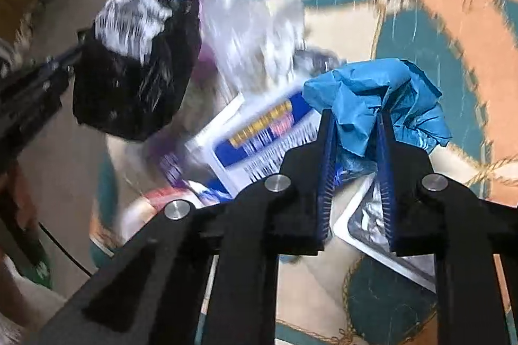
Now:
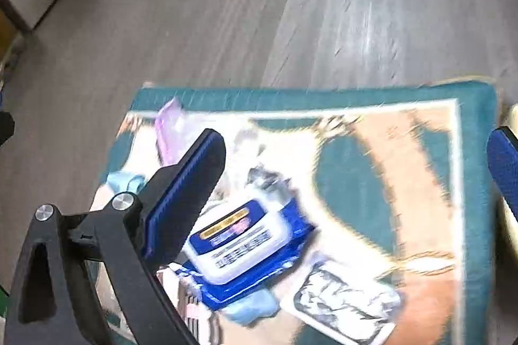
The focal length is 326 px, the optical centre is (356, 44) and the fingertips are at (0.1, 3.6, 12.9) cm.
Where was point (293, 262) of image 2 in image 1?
[350, 173]
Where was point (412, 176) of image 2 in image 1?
[497, 57]
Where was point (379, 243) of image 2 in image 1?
[459, 144]
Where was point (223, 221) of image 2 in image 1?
[259, 121]
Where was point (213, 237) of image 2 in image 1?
[245, 144]
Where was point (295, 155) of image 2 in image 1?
[350, 36]
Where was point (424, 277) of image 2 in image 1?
[517, 187]
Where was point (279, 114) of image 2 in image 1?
out of view
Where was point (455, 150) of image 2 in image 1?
out of view
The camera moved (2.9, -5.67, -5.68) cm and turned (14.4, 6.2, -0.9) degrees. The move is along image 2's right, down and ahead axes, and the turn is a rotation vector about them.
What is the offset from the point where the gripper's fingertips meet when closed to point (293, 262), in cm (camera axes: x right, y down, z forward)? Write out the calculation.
In image 1: (350, 173)
Lens distortion: too large to triangulate
Depth ≈ 24.3 cm
Right of the camera ≈ -5.6 cm
Down from the camera ≈ 19.8 cm
From the fingertips = (right, down, depth) - fingertips = (-5.6, 19.8, 24.3) - (0.1, 3.6, 12.9) = (-5.7, 16.2, 11.4) cm
Between the fingers? no
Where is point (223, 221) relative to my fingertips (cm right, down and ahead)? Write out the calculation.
In image 1: (259, 121)
Lens distortion: too large to triangulate
Depth ≈ 24.4 cm
Right of the camera ≈ -11.9 cm
Down from the camera ≈ 16.0 cm
From the fingertips = (right, down, depth) - fingertips = (-11.9, 16.0, 24.4) - (0.1, 3.6, 12.9) = (-12.0, 12.4, 11.5) cm
Between the fingers? no
